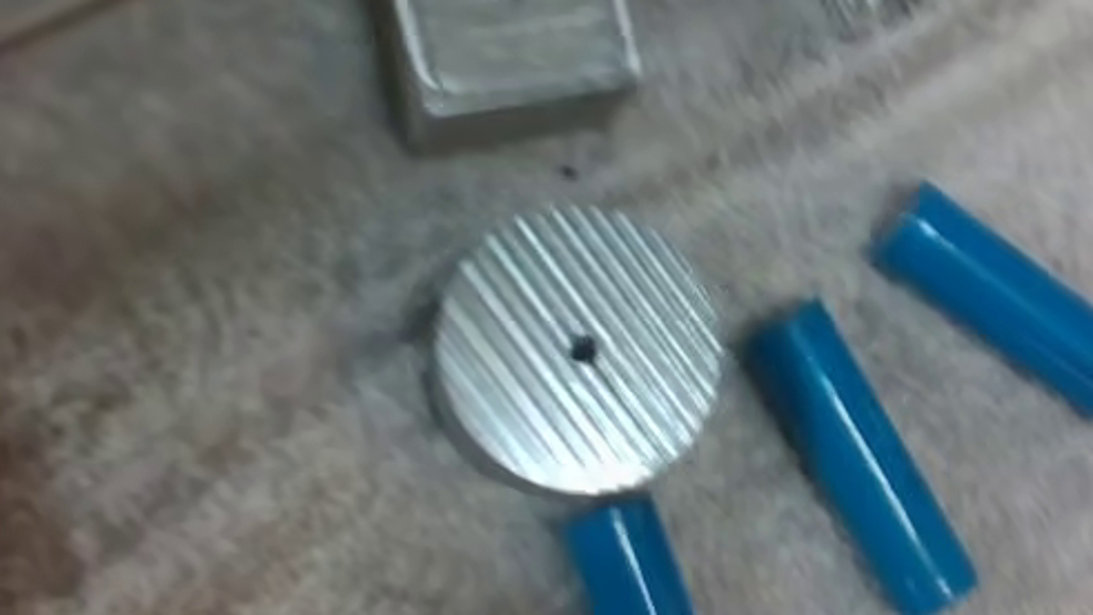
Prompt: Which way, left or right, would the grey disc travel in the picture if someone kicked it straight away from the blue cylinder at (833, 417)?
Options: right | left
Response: left

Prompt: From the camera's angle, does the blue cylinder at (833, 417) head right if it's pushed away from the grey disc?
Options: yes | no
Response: yes

